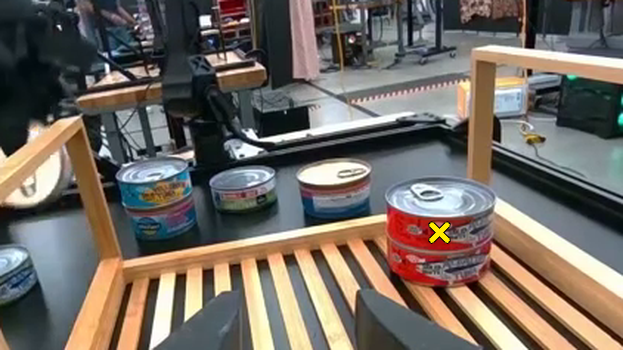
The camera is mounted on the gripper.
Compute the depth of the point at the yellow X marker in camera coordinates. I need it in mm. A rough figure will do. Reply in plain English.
Along the camera's viewing axis, the point at the yellow X marker is 375 mm out.

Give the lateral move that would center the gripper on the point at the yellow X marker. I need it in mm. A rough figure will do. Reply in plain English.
Centering the tool tip on the point at the yellow X marker calls for a sideways translation of 139 mm right.

